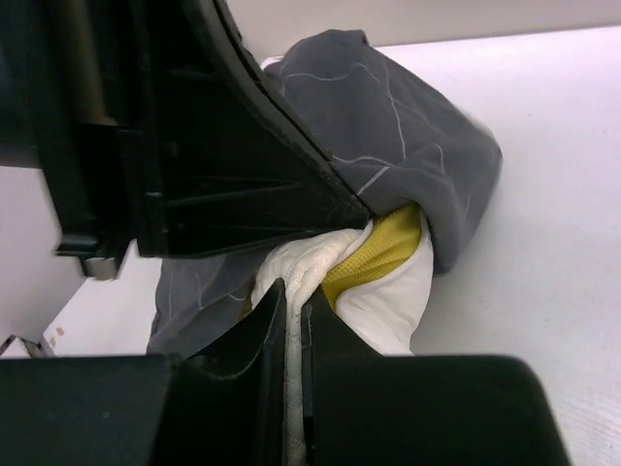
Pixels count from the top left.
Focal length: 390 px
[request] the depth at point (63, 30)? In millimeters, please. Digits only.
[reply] 89
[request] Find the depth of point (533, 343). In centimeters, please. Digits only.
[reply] 29
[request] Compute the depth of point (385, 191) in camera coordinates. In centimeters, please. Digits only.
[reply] 17
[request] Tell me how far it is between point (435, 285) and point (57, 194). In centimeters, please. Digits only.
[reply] 32
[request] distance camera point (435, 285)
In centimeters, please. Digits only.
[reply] 36
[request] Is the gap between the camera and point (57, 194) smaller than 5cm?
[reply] No
